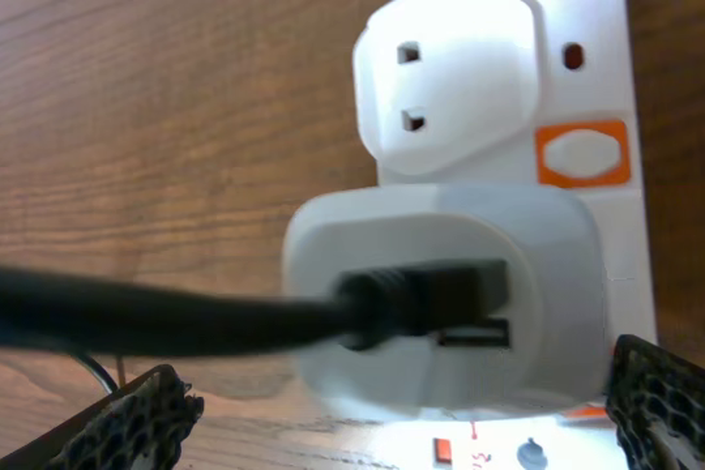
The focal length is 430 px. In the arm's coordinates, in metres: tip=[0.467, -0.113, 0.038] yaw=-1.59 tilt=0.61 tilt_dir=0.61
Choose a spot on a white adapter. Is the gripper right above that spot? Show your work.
White adapter: pixel (393, 226)
Spot straight below the gripper: (379, 388)
Error right in the image ≈ 0.008 m
Error up in the image ≈ 0.035 m
Image right, in the arm's axes = (cos(yaw), sin(yaw)) = (cos(-1.59), sin(-1.59)) = (-0.019, -1.000)
Image up, in the arm's axes = (-sin(yaw), cos(yaw)) = (1.000, -0.019)
Move = error right · image right + error up · image up = 0.008 · (-0.019, -1.000) + 0.035 · (1.000, -0.019) = (0.035, -0.009) m
Goal = tip + move = (0.467, -0.113) + (0.035, -0.009) = (0.502, -0.122) m
Distance to move = √(0.035² + (-0.009)²) = 0.036 m
Lined up (within 0.02 m)? 0.036 ≥ 0.02, so no
